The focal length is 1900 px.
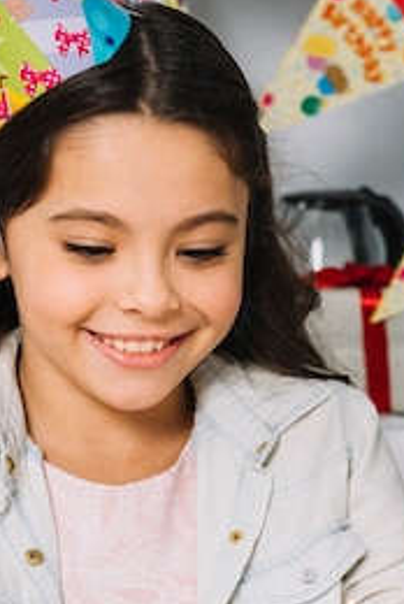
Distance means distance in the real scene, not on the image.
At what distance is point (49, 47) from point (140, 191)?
0.13m

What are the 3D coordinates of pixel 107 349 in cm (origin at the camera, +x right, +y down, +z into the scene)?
(-6, 3, 129)

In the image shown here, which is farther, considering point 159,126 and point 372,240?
point 372,240

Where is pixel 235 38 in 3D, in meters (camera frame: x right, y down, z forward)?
(0.05, -0.40, 2.91)

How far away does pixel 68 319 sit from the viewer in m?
1.28

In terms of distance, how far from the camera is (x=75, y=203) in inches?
49.9

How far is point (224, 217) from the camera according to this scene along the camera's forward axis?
127 centimetres

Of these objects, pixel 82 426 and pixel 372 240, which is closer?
pixel 82 426

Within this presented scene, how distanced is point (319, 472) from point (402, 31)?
3.38 feet

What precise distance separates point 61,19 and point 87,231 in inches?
5.8

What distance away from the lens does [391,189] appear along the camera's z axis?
120 inches

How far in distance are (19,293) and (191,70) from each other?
7.7 inches

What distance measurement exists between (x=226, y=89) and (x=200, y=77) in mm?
23

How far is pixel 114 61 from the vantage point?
1305 millimetres

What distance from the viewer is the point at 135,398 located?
1.30 m

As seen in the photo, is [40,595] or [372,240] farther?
[372,240]

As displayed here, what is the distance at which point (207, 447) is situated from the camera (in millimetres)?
1415

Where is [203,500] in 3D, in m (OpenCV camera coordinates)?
(0.00, 0.15, 1.39)

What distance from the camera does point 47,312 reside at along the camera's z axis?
129cm

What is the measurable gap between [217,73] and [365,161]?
1.71 m

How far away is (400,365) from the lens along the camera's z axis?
249 cm
